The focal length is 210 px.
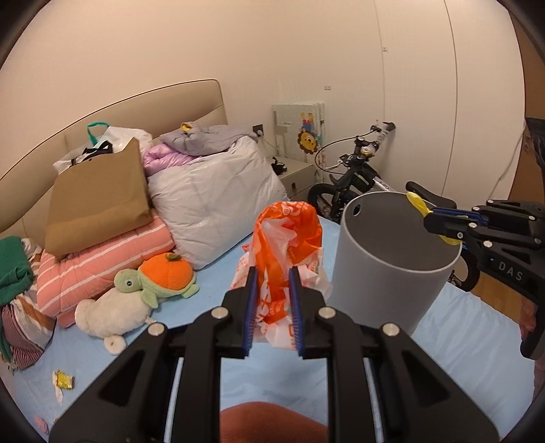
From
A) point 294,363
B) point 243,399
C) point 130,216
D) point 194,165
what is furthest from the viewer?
point 194,165

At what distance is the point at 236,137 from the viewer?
30.24 inches

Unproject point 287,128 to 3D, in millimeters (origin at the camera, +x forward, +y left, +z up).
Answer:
(1394, -94, 663)

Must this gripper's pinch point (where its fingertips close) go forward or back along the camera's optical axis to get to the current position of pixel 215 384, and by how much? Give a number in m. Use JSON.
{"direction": "back", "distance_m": 0.083}

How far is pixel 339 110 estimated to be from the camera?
43.95 inches

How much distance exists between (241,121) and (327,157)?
0.642 meters

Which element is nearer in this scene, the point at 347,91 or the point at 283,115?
the point at 347,91

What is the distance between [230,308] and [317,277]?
0.076 meters

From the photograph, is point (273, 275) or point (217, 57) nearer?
point (273, 275)

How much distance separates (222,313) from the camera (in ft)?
0.252

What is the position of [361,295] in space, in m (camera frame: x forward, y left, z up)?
(0.286, -0.133, -0.114)

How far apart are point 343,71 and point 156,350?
134.4 cm

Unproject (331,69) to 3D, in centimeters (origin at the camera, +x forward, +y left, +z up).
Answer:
(98.5, -34.5, 92.1)

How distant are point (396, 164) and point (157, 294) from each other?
4.045 ft

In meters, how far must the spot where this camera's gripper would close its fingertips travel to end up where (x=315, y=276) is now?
0.031

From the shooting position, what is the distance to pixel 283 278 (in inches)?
4.58

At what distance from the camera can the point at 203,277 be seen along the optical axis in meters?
0.611

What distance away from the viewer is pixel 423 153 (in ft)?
2.740

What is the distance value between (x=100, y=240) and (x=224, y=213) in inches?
16.37

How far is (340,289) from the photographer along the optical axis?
343 mm

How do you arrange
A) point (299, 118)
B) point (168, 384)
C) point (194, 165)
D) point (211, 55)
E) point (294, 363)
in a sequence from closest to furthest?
point (168, 384) → point (294, 363) → point (194, 165) → point (211, 55) → point (299, 118)

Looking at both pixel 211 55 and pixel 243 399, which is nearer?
pixel 243 399

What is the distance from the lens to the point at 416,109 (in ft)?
2.442

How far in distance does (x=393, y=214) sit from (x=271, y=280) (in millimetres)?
385

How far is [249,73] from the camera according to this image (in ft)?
3.726

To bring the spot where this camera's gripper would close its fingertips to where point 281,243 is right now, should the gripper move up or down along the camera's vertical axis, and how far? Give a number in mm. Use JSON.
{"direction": "up", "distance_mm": 22}

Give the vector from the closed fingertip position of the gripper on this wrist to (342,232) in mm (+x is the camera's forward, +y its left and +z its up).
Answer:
(179, -105, 17)
